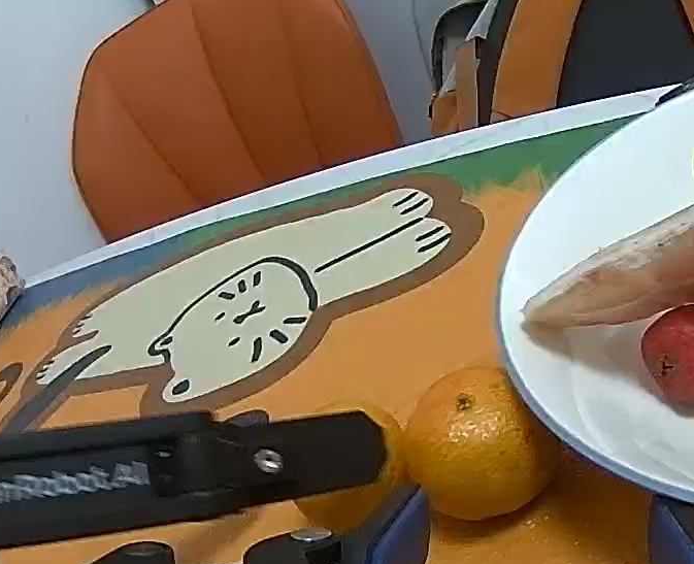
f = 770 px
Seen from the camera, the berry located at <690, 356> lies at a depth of 7 inches.
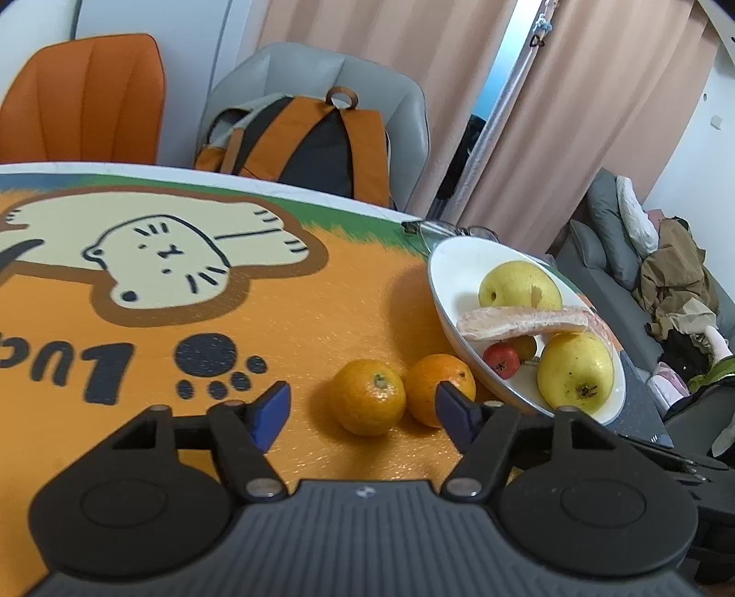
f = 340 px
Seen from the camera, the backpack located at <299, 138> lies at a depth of 21 inches.
